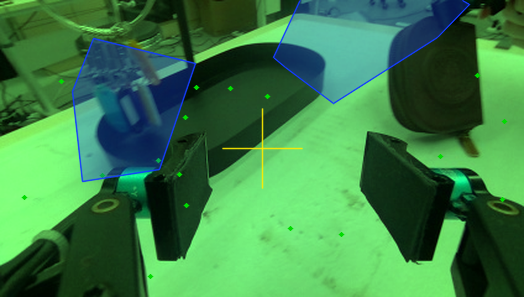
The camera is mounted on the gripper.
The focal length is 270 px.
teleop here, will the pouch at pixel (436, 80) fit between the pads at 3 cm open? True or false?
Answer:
false
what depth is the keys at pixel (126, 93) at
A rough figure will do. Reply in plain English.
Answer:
The z-distance from the camera to the keys at pixel (126, 93) is 26 cm.
